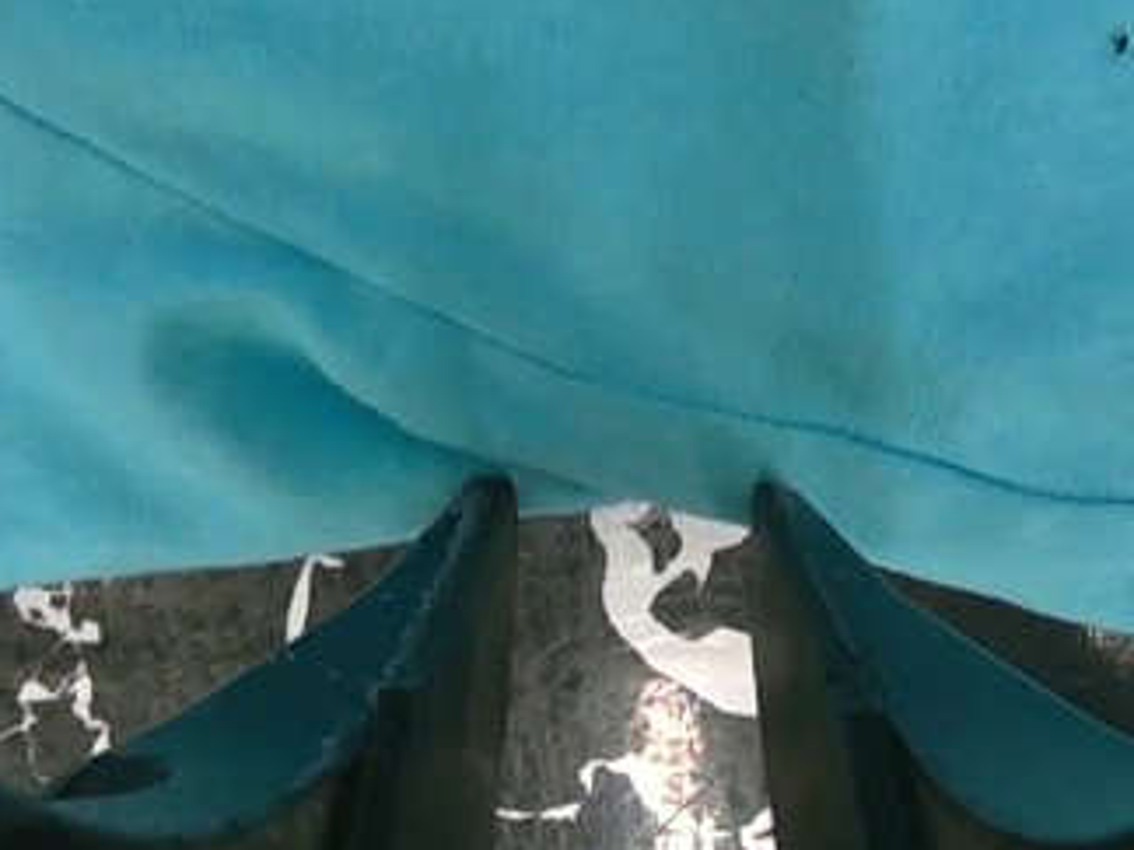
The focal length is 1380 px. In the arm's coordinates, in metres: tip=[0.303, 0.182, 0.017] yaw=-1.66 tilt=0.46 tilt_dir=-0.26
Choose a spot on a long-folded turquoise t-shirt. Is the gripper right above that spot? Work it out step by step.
Long-folded turquoise t-shirt: at (1037, 22)
Where the gripper would land: (626, 513)
Error right in the image: about 0.039 m
Error up in the image: about 0.054 m
Image right, in the arm's axes = (cos(yaw), sin(yaw)) = (cos(-1.66), sin(-1.66)) = (-0.089, -0.996)
Image up, in the arm's axes = (-sin(yaw), cos(yaw)) = (0.996, -0.089)
Move = error right * image right + error up * image up = 0.039 * (-0.089, -0.996) + 0.054 * (0.996, -0.089) = (0.050, -0.044) m
New position = tip + move = (0.303, 0.182) + (0.050, -0.044) = (0.353, 0.138) m
Distance to move = sqrt(0.050^2 + (-0.044)^2) = 0.067 m
Lined up (within 0.02 m)? 0.067 >= 0.02, so no
